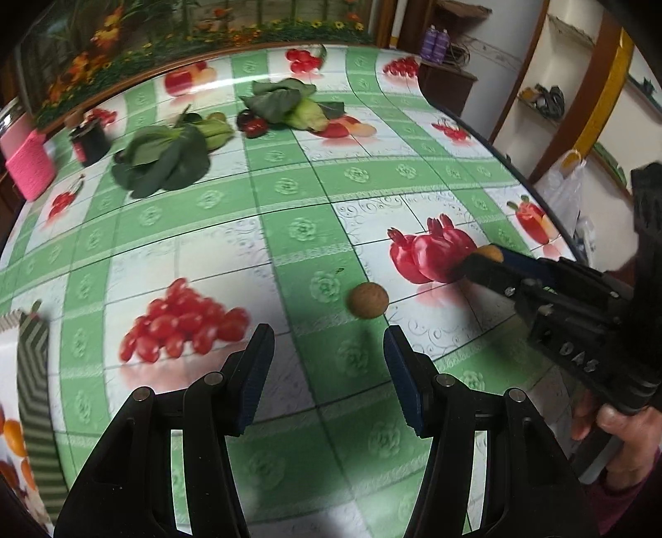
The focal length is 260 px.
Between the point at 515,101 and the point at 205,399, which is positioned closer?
the point at 205,399

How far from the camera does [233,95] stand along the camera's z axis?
0.31 m

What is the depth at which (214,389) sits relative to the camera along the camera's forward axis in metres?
0.07

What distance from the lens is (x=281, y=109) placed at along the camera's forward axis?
23.5 cm

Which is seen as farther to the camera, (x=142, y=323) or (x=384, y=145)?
(x=384, y=145)

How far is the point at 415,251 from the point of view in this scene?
0.621ft

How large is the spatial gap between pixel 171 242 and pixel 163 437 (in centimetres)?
15.2

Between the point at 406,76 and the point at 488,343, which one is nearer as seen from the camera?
the point at 488,343

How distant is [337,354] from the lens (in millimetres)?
142

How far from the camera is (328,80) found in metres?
0.35

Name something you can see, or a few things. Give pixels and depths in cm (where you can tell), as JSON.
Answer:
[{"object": "tray", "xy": [35, 373]}, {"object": "glossy tablecloth", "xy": [290, 199], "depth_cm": 20.3}]

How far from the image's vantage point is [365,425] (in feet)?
0.40

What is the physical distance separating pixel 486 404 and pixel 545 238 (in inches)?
11.16

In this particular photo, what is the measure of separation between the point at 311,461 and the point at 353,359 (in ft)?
0.21

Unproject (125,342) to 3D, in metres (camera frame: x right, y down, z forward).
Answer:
(-0.135, 0.048, 0.125)

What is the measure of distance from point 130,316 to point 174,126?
0.21m

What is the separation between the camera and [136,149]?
0.18m

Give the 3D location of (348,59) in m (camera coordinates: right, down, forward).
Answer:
(0.037, -0.370, 0.334)
